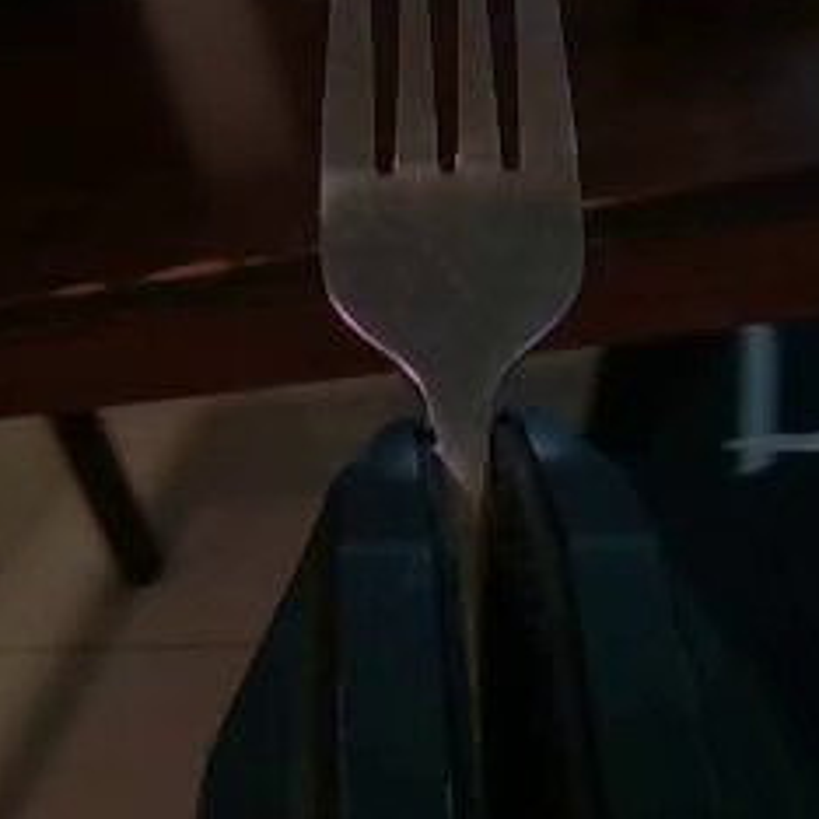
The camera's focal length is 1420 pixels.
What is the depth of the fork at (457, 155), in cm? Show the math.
Physical span ≈ 2.2 cm
Edge pixels: (322, 163), (577, 149)
Span in the image = √((577 - 322)² + (163 - 149)²) = 255 px
Distance from the camera = focal length × physical span / span in the image = 1420 × 2.2 / 255 = 12.3 cm
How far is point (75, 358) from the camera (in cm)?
64.4
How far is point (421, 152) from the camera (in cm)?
12.3
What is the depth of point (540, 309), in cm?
11.5
